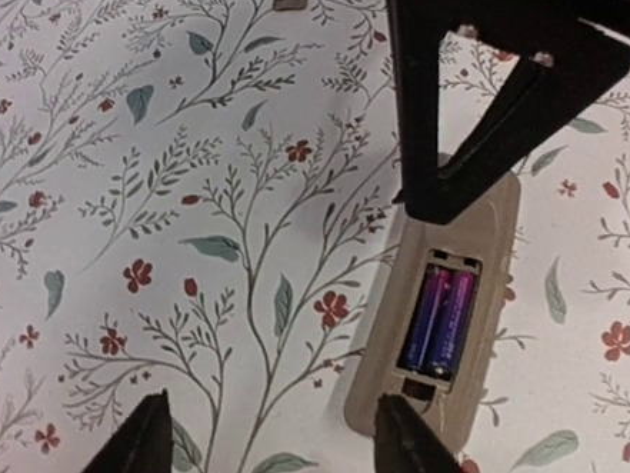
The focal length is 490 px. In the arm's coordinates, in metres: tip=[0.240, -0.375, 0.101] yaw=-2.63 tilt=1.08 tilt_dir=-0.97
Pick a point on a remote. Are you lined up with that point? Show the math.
Remote: pixel (449, 307)
Spot straight below the gripper: (315, 444)
Offset right in the picture ≈ 0.055 m
Offset up in the picture ≈ 0.046 m
Picture right, in the arm's axes = (cos(yaw), sin(yaw)) = (cos(-2.63), sin(-2.63)) = (-0.872, -0.490)
Picture up, in the arm's axes = (-sin(yaw), cos(yaw)) = (0.490, -0.872)
Move = offset right * picture right + offset up * picture up = 0.055 * (-0.872, -0.490) + 0.046 * (0.490, -0.872) = (-0.025, -0.067) m
New position = tip + move = (0.240, -0.375) + (-0.025, -0.067) = (0.215, -0.442) m
Distance to move = sqrt((-0.025)^2 + (-0.067)^2) = 0.072 m
Lined up (within 0.02 m)? 0.072 >= 0.02, so no
